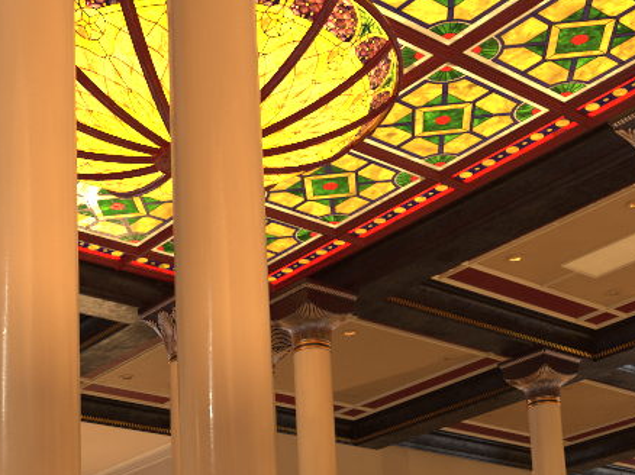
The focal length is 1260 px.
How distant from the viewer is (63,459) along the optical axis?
3.90 meters

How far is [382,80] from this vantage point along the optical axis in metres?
9.01

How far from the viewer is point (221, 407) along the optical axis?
446cm

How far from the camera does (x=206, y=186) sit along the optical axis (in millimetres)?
4819

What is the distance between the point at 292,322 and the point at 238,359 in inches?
287

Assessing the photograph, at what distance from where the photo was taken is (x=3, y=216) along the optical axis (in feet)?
13.7

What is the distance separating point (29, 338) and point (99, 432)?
13.5 metres

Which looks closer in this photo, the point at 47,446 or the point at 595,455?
the point at 47,446

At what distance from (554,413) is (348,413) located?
3.63 m

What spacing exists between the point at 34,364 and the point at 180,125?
4.39 ft

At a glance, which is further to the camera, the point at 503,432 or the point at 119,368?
the point at 503,432

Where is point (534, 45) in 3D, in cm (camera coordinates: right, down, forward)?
(144, -124, 910)

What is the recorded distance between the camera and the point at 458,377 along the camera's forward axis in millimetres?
15583

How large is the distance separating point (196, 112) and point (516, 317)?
911 cm

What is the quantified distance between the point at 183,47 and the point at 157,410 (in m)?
11.2

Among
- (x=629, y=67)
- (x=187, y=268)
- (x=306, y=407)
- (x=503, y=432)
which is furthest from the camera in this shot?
(x=503, y=432)

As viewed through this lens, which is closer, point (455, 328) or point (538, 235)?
point (538, 235)

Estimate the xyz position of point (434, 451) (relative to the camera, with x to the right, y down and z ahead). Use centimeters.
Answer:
(169, 297, 1764)

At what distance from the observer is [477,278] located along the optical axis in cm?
1279

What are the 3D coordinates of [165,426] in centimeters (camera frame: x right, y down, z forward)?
(-191, 237, 1598)

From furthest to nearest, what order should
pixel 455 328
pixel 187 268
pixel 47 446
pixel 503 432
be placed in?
pixel 503 432 > pixel 455 328 > pixel 187 268 > pixel 47 446

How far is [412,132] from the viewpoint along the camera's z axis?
32.9ft

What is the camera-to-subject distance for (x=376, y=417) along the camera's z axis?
16.7 metres
